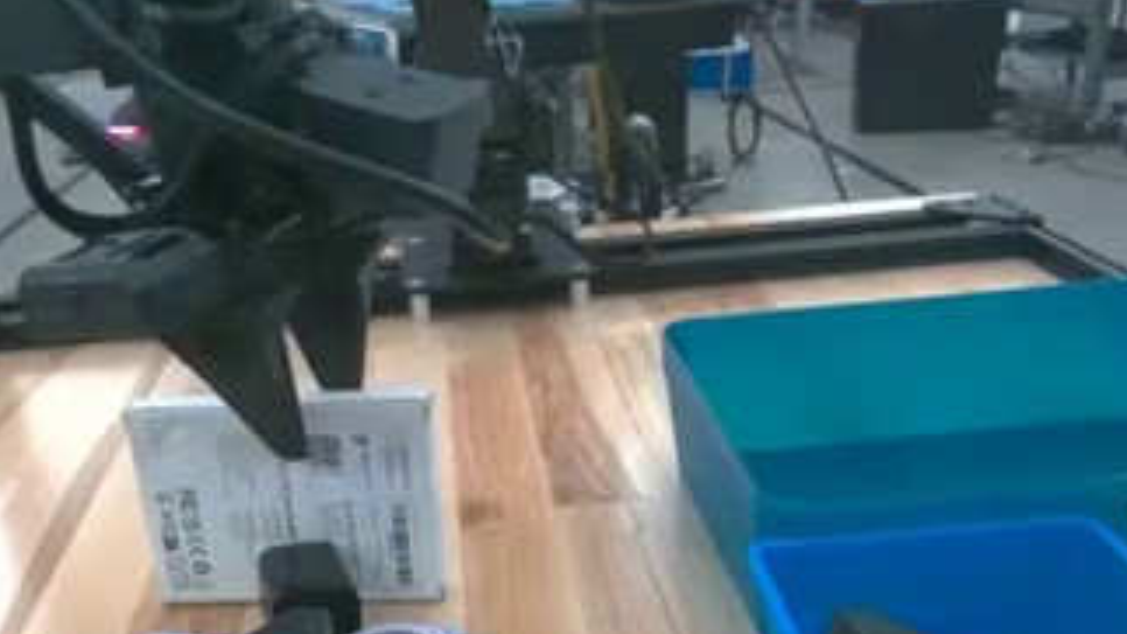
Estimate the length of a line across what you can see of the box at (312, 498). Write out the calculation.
True size ≈ 11.6 cm
Edge pixels: (144, 504), (438, 494)
Size in the image = sqrt((438 - 144)^2 + (504 - 494)^2) = 294 px
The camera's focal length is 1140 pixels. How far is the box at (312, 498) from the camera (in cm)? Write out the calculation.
Depth = focal length * true size / size in the image = 1140 * 11.6 / 294 = 45.0 cm
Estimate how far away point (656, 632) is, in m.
0.422
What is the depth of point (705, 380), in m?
0.534
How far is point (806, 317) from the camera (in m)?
0.525
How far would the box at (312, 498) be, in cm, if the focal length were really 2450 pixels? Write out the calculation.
Depth = focal length * true size / size in the image = 2450 * 11.6 / 294 = 96.7 cm
